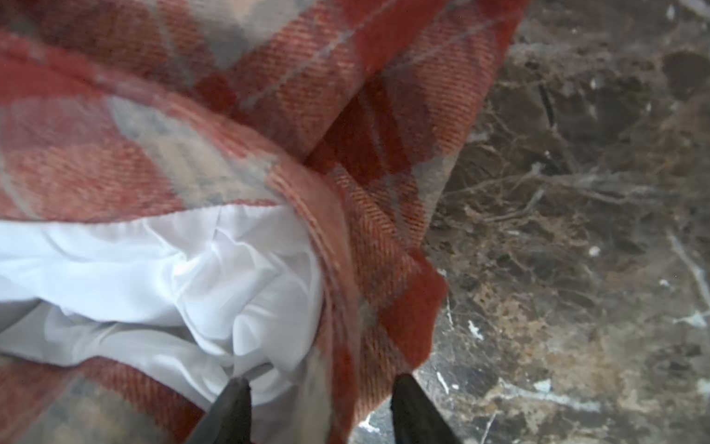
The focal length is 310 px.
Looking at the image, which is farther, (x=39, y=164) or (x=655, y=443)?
(x=655, y=443)

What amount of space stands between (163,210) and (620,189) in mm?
171

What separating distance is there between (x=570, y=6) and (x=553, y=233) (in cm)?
8.4

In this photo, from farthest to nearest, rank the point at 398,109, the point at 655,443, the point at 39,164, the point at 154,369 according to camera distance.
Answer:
the point at 655,443
the point at 398,109
the point at 154,369
the point at 39,164

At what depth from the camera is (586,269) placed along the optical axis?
0.142 meters

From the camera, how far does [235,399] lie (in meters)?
0.079

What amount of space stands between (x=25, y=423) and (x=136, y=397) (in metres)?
0.034

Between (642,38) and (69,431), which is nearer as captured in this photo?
(69,431)

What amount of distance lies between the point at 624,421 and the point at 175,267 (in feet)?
0.628

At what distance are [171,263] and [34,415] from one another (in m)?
0.062

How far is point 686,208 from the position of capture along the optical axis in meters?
0.138

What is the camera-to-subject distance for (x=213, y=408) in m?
0.075

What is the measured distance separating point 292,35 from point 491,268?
11.7 centimetres

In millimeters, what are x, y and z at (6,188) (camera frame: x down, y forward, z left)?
(-9, 79, 100)

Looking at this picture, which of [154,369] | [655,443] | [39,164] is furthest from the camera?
[655,443]

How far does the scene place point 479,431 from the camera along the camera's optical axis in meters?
0.152

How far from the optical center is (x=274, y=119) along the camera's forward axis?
9.9 centimetres

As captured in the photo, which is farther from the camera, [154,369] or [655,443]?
[655,443]

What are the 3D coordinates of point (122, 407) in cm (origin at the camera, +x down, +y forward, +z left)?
(5.4, 9.2, 7.3)

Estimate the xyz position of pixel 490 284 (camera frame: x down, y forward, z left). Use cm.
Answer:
(2.5, 14.4, -5.8)

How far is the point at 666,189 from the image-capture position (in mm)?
137

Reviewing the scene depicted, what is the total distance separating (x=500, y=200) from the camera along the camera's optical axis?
14.0 cm

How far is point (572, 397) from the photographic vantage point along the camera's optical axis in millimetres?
148
